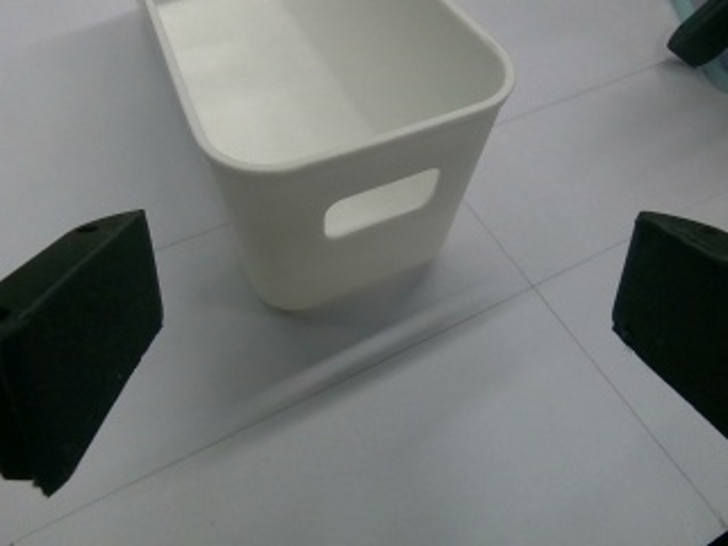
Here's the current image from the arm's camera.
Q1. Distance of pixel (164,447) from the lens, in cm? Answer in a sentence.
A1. Pixel (164,447) sits about 18.0cm away.

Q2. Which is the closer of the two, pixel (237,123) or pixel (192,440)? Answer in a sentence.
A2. Pixel (192,440) is nearer the lens.

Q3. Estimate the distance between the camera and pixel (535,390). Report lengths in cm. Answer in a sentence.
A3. Pixel (535,390) sits about 19.7cm away.

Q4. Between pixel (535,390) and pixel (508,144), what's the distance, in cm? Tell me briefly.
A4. Looks like 13.6cm.

